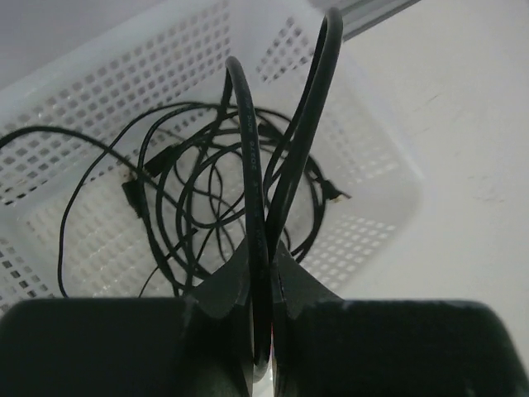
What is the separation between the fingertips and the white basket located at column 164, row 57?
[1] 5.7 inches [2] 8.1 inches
[2] 8.1 inches
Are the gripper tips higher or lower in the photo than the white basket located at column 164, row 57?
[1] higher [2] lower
[2] lower
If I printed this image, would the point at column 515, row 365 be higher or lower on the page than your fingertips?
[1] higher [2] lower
[2] lower
